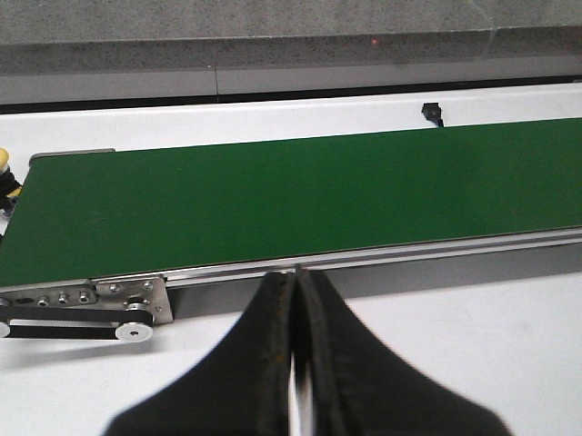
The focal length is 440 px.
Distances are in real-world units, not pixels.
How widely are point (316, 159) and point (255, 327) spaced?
0.359 m

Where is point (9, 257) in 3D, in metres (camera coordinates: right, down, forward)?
(-0.218, 0.046, 0.347)

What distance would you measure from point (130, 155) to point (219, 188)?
0.100m

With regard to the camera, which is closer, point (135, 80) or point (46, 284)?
point (46, 284)

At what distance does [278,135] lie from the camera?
57.6 centimetres

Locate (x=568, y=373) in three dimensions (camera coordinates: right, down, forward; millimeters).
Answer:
(224, 142, 363)

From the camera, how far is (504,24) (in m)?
0.601

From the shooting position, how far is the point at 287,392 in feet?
0.245

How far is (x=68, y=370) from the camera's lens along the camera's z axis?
0.355m

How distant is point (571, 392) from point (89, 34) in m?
0.613

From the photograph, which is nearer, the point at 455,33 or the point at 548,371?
the point at 548,371

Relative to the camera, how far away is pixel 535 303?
40.8 centimetres

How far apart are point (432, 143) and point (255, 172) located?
18.5 cm

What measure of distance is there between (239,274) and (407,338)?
15.5 centimetres

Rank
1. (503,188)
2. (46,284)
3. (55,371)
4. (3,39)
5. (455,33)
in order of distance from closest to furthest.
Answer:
(46,284) → (55,371) → (503,188) → (3,39) → (455,33)

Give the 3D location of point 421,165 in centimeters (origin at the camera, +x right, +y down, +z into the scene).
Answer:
(12.6, -3.1, 43.6)

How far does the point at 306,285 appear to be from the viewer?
108 mm

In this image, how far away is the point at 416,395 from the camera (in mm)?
64

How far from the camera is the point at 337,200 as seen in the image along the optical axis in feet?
1.311

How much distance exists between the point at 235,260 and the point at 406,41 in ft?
1.321

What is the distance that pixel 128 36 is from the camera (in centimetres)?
54.5

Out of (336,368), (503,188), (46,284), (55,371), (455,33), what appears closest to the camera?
(336,368)
